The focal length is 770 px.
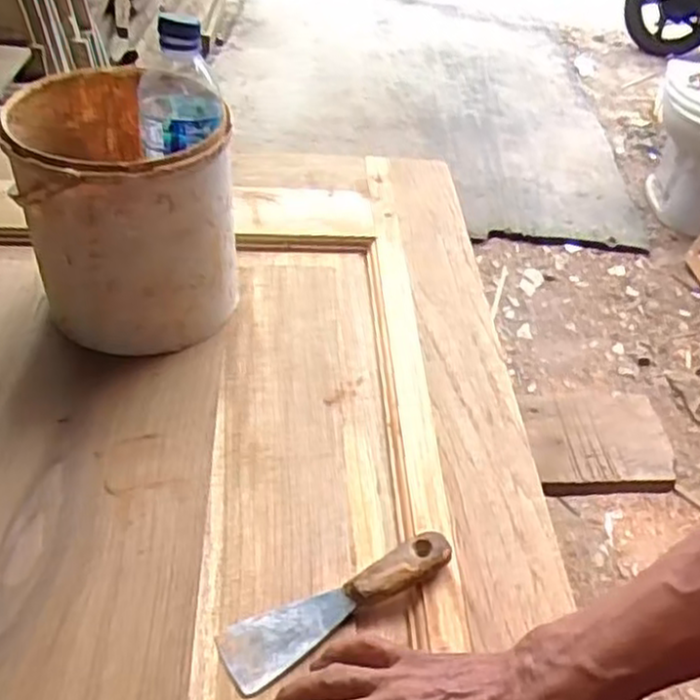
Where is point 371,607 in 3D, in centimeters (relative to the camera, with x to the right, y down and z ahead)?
(1.4, 17.3, 51.2)

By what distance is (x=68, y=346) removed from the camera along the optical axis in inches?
26.90

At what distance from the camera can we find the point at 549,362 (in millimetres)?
1899

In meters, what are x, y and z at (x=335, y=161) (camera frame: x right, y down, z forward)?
(-0.018, -0.233, 0.950)

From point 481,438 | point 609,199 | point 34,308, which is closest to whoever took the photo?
point 481,438

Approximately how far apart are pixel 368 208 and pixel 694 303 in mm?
1549

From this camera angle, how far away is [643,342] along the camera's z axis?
78.19 inches

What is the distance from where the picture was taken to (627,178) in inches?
100.61

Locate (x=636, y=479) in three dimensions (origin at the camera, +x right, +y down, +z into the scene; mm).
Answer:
(246, 111, 650)

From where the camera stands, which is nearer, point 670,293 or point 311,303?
point 311,303

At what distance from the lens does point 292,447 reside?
2.006ft

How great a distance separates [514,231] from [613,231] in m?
0.311

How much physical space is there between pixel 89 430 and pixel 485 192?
1.991 metres

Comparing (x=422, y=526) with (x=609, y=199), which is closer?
(x=422, y=526)

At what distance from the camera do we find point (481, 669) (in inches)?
16.64

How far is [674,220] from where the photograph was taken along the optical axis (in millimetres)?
2353

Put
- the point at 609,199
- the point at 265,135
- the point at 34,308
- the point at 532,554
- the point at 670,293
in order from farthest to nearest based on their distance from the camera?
the point at 265,135, the point at 609,199, the point at 670,293, the point at 34,308, the point at 532,554

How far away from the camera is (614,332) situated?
6.530 ft

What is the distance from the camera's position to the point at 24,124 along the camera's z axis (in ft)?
2.161

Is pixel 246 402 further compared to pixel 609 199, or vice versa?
pixel 609 199

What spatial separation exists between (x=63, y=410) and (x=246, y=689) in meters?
0.279

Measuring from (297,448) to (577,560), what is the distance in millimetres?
1057

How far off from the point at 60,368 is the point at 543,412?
0.430m
